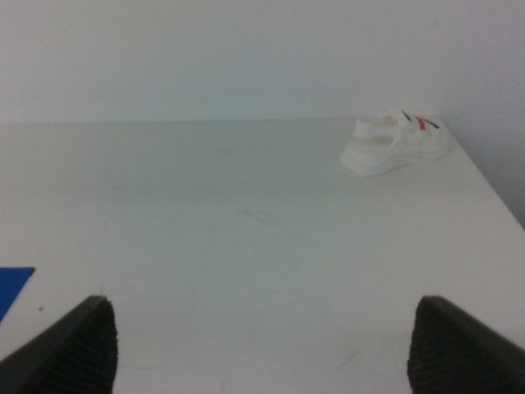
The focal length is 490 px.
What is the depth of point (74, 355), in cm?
9.3
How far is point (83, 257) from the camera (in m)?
0.408
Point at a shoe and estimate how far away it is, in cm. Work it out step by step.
Location: (399, 138)
Endpoints: (342, 153), (445, 126)
Span in the image = √((445 - 342)² + (153 - 126)²) = 106 px
Actual span ≈ 11.1 cm
Depth = focal length × actual span / span in the image = 490 × 11.1 / 106 = 51.3 cm
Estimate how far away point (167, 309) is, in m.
0.345
